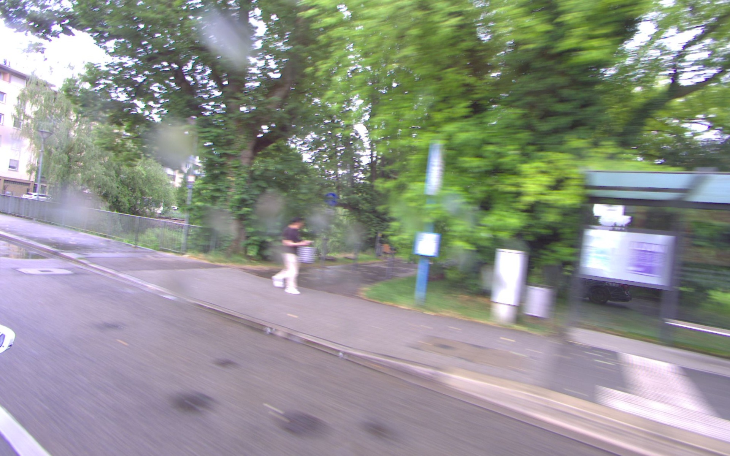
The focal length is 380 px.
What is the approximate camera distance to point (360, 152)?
32.9 ft

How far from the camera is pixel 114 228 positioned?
14.2m

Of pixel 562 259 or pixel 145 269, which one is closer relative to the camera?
pixel 562 259

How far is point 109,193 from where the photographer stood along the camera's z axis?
186 ft

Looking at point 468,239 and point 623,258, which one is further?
point 468,239

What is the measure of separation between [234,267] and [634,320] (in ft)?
34.7

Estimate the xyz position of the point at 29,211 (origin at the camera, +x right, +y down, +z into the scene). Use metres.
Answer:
(-16.82, -1.27, 18.70)

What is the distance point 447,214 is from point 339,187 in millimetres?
19931

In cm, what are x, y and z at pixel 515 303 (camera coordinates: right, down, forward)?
(276, 116, 697)

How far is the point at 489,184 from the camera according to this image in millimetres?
8440

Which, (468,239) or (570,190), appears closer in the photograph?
(570,190)

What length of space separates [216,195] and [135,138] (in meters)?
6.48

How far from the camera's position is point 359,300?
8492 millimetres

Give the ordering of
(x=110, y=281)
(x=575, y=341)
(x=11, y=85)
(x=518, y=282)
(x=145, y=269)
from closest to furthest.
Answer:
(x=575, y=341) < (x=518, y=282) < (x=110, y=281) < (x=145, y=269) < (x=11, y=85)

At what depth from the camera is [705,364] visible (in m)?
5.80

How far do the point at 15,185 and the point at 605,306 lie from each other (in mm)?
73232

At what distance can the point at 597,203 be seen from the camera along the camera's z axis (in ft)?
24.5

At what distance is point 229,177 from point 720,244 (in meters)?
13.5

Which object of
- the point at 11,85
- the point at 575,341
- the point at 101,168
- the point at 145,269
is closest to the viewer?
the point at 575,341

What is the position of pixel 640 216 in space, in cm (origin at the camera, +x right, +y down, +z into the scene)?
(634, -50, 867)

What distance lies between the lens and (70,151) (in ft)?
167

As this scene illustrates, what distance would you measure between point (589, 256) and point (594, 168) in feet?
5.41

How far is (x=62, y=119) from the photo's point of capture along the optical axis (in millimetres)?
46122
